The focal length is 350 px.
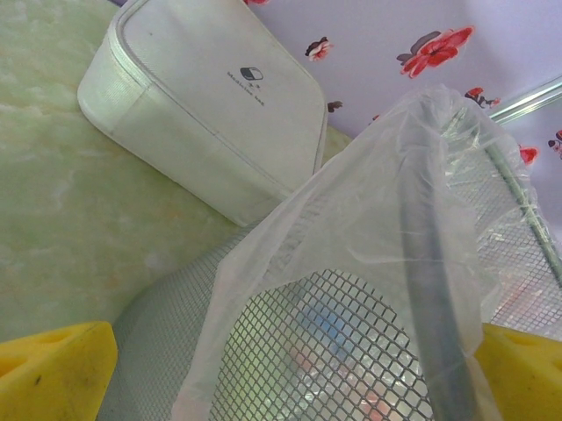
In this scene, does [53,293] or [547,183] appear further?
[547,183]

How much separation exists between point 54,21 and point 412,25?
47.3cm

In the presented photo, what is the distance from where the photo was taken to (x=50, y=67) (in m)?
0.322

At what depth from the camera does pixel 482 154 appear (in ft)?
0.730

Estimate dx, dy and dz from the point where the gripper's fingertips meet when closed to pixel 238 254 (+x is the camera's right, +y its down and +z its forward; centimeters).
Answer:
(-1.9, -1.1, 4.9)

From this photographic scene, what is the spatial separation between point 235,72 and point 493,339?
358mm

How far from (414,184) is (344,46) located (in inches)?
20.45

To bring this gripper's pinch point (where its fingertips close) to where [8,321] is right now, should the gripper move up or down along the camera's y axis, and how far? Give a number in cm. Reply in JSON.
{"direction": "down", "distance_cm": 4.8}

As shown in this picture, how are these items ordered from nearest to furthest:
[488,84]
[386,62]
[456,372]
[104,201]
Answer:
1. [456,372]
2. [104,201]
3. [386,62]
4. [488,84]

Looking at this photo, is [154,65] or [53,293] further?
[154,65]

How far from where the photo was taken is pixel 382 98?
671 millimetres

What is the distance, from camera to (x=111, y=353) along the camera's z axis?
9.5 centimetres

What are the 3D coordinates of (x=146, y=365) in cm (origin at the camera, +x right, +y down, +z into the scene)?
(-8.1, 9.3, 20.6)

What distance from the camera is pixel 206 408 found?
11.2 cm

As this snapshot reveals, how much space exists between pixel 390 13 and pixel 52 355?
0.569 metres

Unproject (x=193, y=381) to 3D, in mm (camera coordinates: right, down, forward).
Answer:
(-30, 59, 117)

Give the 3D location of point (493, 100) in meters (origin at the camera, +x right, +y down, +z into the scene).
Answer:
(0.450, -0.232, 0.722)

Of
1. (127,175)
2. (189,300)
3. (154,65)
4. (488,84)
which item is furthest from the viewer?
(488,84)

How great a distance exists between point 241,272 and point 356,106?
0.618 meters

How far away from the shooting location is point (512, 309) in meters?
0.262

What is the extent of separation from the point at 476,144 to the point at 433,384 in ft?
0.612

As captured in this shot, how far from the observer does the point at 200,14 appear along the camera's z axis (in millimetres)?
360

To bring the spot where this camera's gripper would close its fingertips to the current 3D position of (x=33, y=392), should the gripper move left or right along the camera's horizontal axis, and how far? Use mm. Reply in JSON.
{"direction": "left", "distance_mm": 50}

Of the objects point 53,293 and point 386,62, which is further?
point 386,62

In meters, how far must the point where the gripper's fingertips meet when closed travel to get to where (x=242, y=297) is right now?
0.032

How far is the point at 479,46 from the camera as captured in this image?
1.898ft

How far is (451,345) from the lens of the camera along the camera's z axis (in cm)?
7.0
